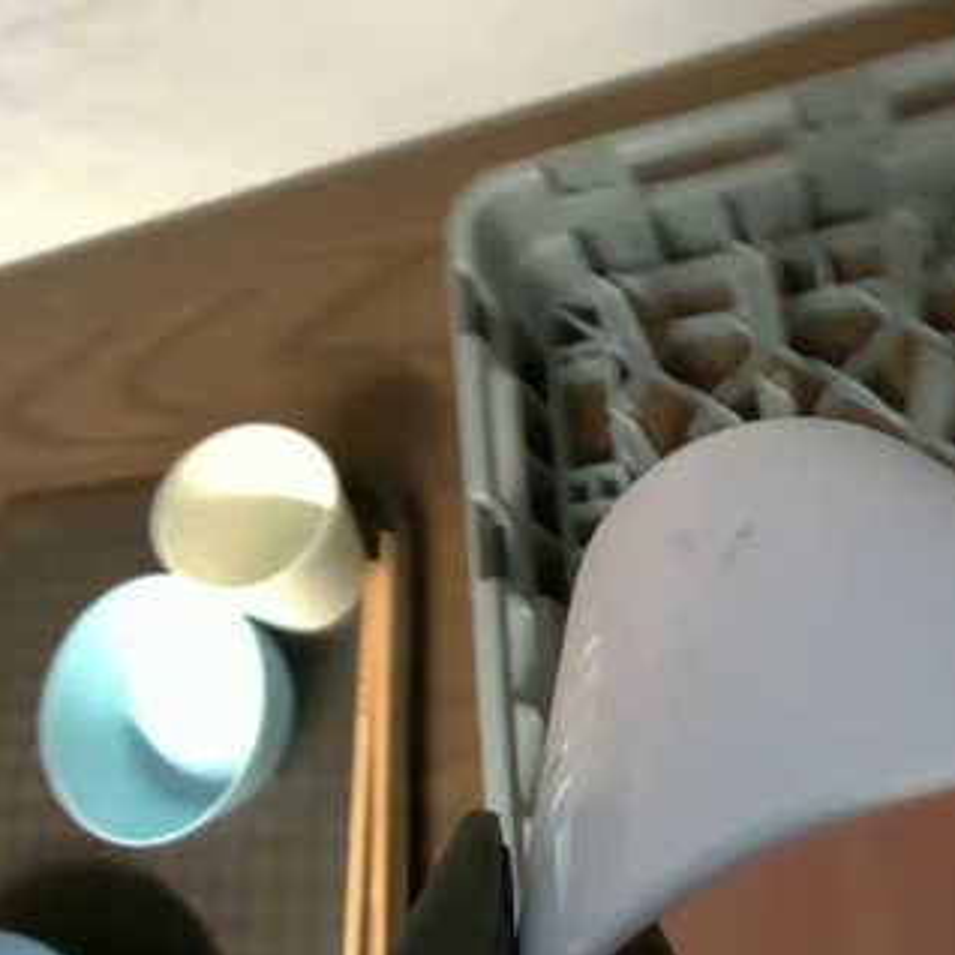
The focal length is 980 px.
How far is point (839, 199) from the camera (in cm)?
40.5
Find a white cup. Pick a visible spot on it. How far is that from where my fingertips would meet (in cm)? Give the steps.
Where the fingertips would meet: at (508, 894), depth: about 9.5 cm
White cup: at (256, 530), depth: about 42.0 cm
Forward = object depth - fingertip depth = 42.0 - 9.5 = 32.5 cm
Right of the fingertips: about -10.9 cm
Down from the fingertips: about -3.7 cm
Distance = sqrt(forward^2 + right^2 + down^2) = sqrt(32.5^2 + (-10.9)^2 + (-3.7)^2) = 34.5 cm
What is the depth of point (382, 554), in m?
0.466
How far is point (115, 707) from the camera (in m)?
0.480
